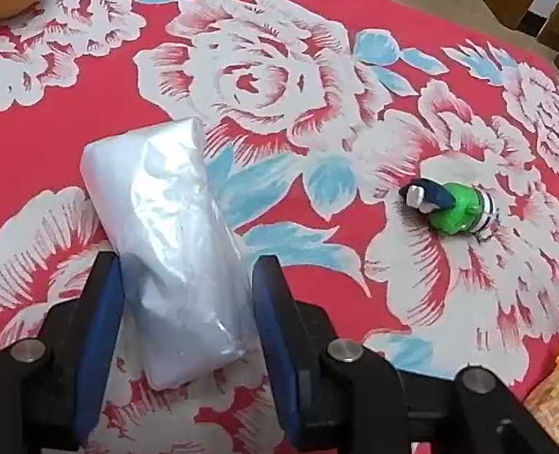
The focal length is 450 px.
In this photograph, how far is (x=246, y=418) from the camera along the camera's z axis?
127 mm

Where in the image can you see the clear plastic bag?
(174,244)

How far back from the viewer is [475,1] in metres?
1.907

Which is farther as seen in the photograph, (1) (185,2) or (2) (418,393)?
(1) (185,2)

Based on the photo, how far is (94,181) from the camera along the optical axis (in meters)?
0.116

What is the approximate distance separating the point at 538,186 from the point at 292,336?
0.222 meters

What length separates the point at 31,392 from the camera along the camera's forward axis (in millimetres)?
68

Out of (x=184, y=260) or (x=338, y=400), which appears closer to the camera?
(x=338, y=400)

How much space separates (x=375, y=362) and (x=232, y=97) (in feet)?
0.465

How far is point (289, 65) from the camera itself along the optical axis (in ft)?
0.713

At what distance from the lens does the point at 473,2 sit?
1889mm

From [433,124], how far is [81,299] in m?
0.203

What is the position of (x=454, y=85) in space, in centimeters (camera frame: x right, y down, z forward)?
(11.7, -8.6, 26.6)

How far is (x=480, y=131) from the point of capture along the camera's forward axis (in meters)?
0.248

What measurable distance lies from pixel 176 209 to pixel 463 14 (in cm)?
206.1

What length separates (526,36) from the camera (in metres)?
1.910

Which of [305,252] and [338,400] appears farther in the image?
[305,252]

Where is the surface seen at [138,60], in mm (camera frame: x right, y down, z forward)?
(-63, -75, 186)
